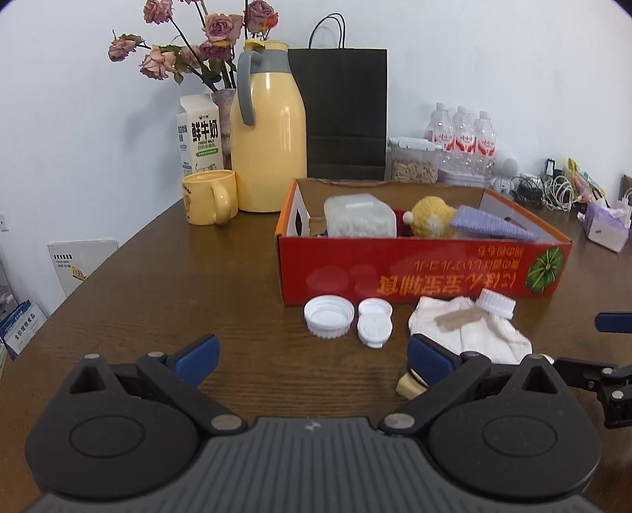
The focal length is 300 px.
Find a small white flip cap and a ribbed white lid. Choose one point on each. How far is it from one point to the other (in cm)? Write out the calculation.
Small white flip cap: at (374, 322), depth: about 23.2 cm
Ribbed white lid: at (329, 317), depth: about 23.6 cm
Gap across the image: about 3.7 cm
Depth gap = 23.6 - 23.2 = 0.4 cm
Distance = sqrt(gap across the image^2 + depth gap^2) = sqrt(3.7^2 + 0.4^2) = 3.7 cm
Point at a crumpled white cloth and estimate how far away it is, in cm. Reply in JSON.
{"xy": [470, 330], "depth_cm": 21.9}
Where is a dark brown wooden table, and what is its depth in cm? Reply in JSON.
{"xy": [158, 276], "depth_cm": 32.2}
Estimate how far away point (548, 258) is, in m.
0.244
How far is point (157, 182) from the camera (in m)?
0.735
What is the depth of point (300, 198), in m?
0.416
